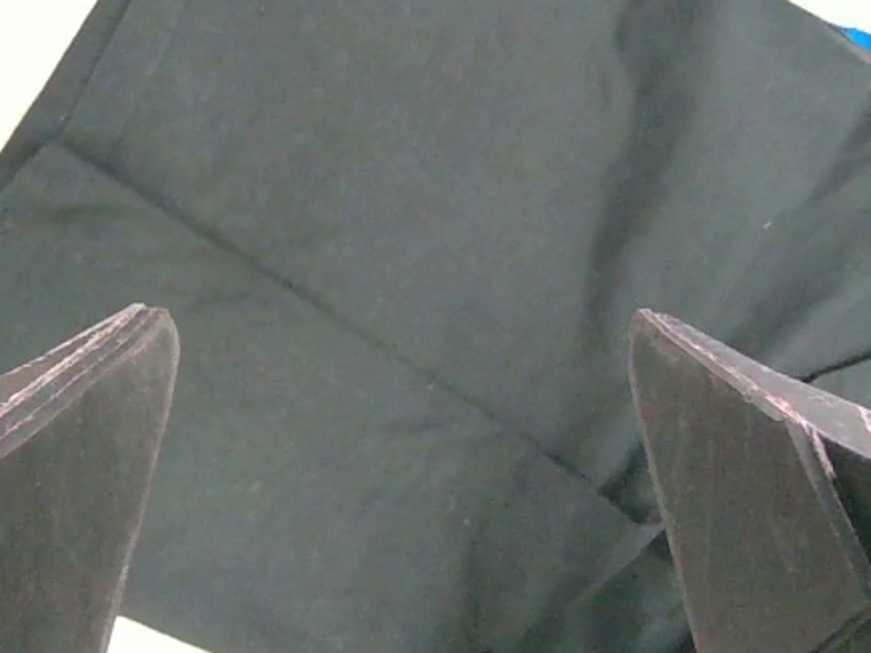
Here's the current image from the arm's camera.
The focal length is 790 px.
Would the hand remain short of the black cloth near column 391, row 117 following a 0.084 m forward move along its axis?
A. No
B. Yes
B. Yes
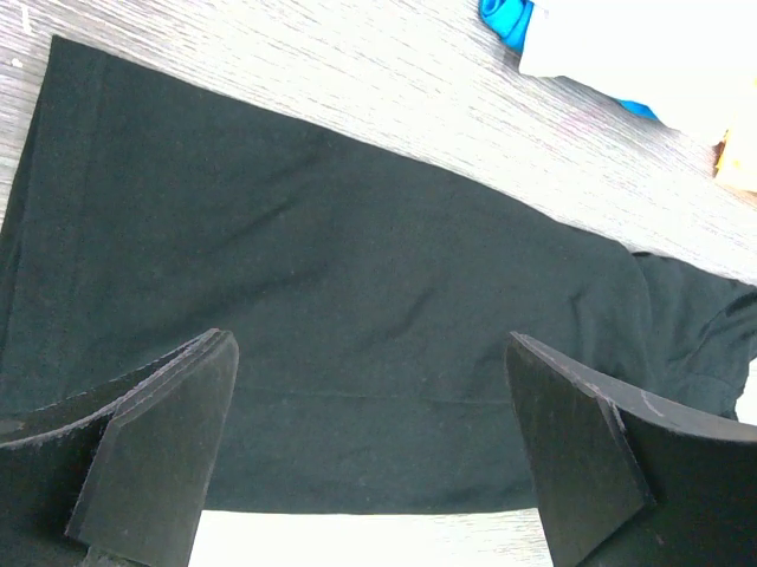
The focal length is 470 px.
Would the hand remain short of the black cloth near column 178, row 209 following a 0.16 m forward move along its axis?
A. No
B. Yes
A. No
